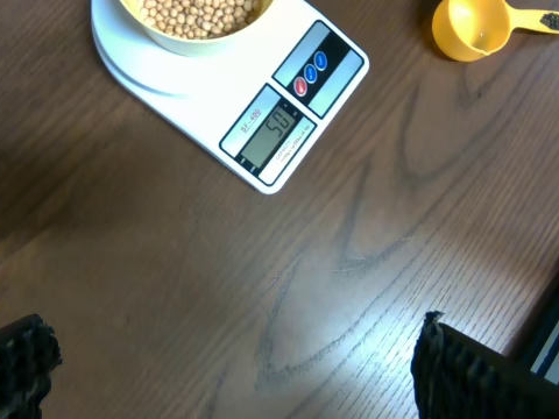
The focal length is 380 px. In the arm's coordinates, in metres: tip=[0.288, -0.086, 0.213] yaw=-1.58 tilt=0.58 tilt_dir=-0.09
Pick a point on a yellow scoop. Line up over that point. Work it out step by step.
Yellow scoop: at (474, 23)
Going straight down, the gripper lands at: (222, 283)
Gap right in the picture ≈ 0.222 m
Gap up in the picture ≈ 0.233 m
Picture right, in the arm's axes = (cos(yaw), sin(yaw)) = (cos(-1.58), sin(-1.58)) = (-0.009, -1.000)
Picture up, in the arm's axes = (-sin(yaw), cos(yaw)) = (1.000, -0.009)
Move = gap right × picture right + gap up × picture up = 0.222 × (-0.009, -1.000) + 0.233 × (1.000, -0.009) = (0.231, -0.224) m
Goal = tip + move = (0.288, -0.086) + (0.231, -0.224) = (0.519, -0.310) m
Length of the move = √(0.231² + (-0.224)²) = 0.322 m
Lined up before moving (within 0.02 m)? 0.322 ≥ 0.02, so no
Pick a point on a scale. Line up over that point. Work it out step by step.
Scale: at (252, 98)
Going straight down, the gripper lands at: (222, 283)
Gap right in the picture ≈ 0.021 m
Gap up in the picture ≈ 0.149 m
Picture right, in the arm's axes = (cos(yaw), sin(yaw)) = (cos(-1.58), sin(-1.58)) = (-0.009, -1.000)
Picture up, in the arm's axes = (-sin(yaw), cos(yaw)) = (1.000, -0.009)
Move = gap right × picture right + gap up × picture up = 0.021 × (-0.009, -1.000) + 0.149 × (1.000, -0.009) = (0.149, -0.022) m
Goal = tip + move = (0.288, -0.086) + (0.149, -0.022) = (0.437, -0.108) m
Length of the move = √(0.149² + (-0.022)²) = 0.151 m
Lined up before moving (within 0.02 m)? 0.151 ≥ 0.02, so no
